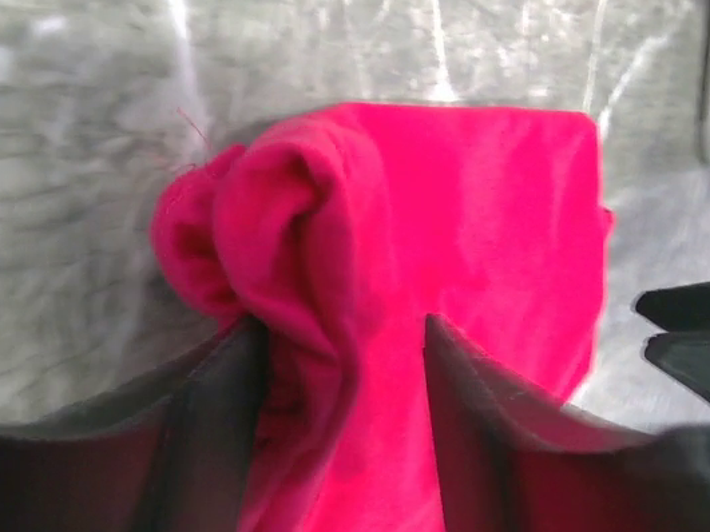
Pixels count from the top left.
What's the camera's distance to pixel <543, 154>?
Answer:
9.2 inches
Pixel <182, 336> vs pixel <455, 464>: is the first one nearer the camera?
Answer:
No
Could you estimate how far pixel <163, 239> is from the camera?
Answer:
5.6 inches
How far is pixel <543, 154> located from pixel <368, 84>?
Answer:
3.6 inches
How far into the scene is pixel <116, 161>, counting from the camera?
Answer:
5.5 inches
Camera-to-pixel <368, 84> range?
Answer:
7.5 inches
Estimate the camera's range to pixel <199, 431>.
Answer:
3.4 inches
